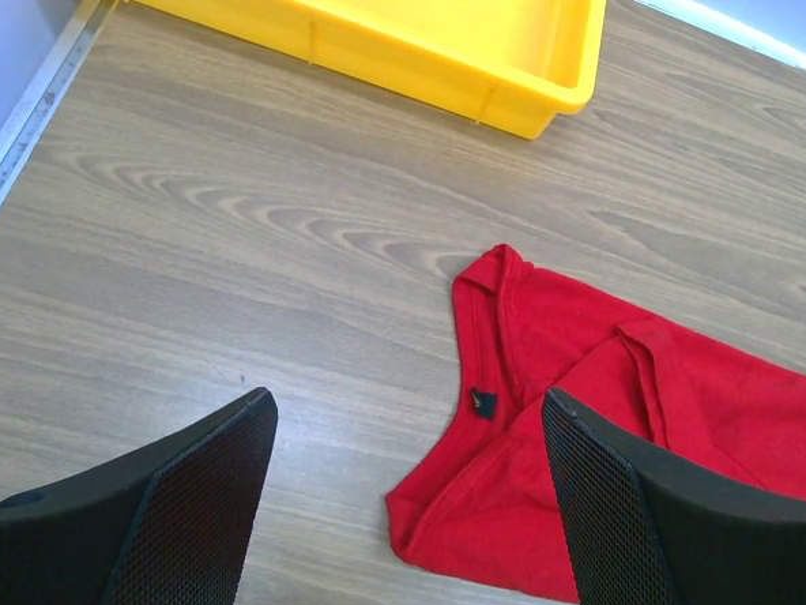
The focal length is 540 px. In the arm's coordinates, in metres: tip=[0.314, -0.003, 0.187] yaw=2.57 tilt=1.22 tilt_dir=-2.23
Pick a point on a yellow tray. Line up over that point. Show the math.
Yellow tray: at (454, 68)
Spot straight below the gripper: (350, 461)
Error right in the picture: about 0.051 m
Error up in the picture: about 0.242 m
Picture right, in the arm's axes = (cos(yaw), sin(yaw)) = (cos(2.57), sin(2.57)) = (-0.841, 0.541)
Picture up, in the arm's axes = (-sin(yaw), cos(yaw)) = (-0.541, -0.841)
Move = error right * picture right + error up * picture up = 0.051 * (-0.841, 0.541) + 0.242 * (-0.541, -0.841) = (-0.174, -0.176) m
New position = tip + move = (0.314, -0.003) + (-0.174, -0.176) = (0.140, -0.179) m
Distance to move = sqrt((-0.174)^2 + (-0.176)^2) = 0.247 m
Lined up before the move (within 0.02 m)? 0.247 >= 0.02, so no
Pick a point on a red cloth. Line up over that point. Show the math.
Red cloth: at (474, 517)
Spot straight below the gripper: (350, 461)
Error right in the picture: about 0.071 m
Error up in the picture: about -0.031 m
Picture right, in the arm's axes = (cos(yaw), sin(yaw)) = (cos(2.57), sin(2.57)) = (-0.841, 0.541)
Picture up, in the arm's axes = (-sin(yaw), cos(yaw)) = (-0.541, -0.841)
Move = error right * picture right + error up * picture up = 0.071 * (-0.841, 0.541) + (-0.031) * (-0.541, -0.841) = (-0.043, 0.064) m
New position = tip + move = (0.314, -0.003) + (-0.043, 0.064) = (0.271, 0.061) m
Distance to move = sqrt((-0.043)^2 + 0.064^2) = 0.077 m
Lined up before the move (within 0.02 m)? 0.077 >= 0.02, so no
